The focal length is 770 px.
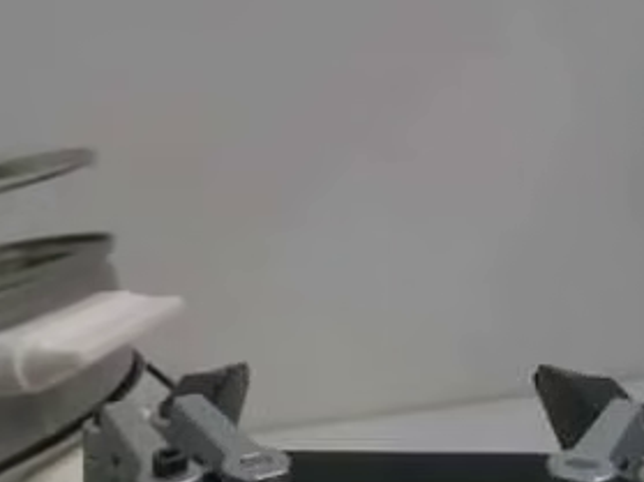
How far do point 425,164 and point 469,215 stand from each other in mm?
57

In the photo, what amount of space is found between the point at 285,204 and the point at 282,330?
4.48 inches

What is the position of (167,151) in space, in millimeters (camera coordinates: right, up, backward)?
(-136, 80, -680)

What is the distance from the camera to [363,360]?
2.238 ft

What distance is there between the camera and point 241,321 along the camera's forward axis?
69.4 cm

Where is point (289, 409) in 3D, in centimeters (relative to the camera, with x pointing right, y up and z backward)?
(-2.8, -15.1, -70.0)

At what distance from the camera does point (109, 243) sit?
37.7 cm

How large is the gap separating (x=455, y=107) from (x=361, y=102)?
3.13 inches

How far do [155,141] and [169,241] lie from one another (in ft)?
0.292

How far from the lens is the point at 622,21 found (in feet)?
1.950

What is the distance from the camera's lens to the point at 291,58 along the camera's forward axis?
0.646 meters

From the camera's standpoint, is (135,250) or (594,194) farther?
(135,250)

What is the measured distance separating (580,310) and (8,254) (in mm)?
448

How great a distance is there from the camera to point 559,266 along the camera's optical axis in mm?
640

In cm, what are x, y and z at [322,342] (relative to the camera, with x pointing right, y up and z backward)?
(0.1, -9.0, -68.5)

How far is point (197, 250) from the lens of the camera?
0.690 meters

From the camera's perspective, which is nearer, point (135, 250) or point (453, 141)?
point (453, 141)

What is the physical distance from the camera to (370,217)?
659 millimetres

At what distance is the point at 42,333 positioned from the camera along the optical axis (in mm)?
302

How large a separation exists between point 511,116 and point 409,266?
0.153 metres
